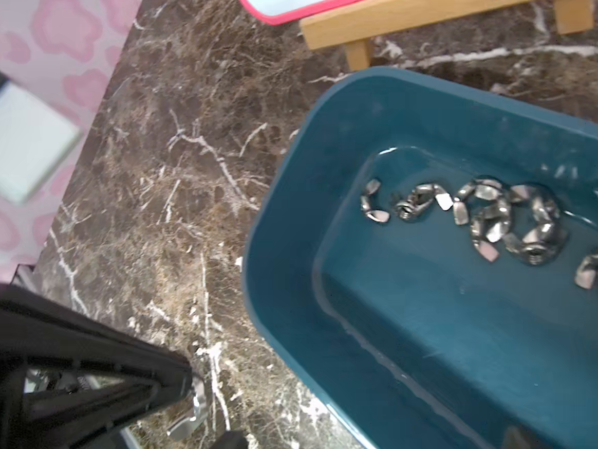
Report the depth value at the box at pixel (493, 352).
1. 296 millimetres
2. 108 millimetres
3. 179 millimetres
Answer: 3.
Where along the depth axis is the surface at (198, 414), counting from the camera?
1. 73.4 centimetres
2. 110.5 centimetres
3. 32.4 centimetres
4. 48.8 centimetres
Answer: 3.
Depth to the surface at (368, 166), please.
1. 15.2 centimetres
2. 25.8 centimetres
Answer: 2.
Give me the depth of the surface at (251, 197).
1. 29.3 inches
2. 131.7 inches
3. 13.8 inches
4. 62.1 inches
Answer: 3.
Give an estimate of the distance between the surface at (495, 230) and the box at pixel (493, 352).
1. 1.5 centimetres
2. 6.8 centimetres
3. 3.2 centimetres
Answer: 2.
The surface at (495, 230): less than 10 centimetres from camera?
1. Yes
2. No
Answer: 2.
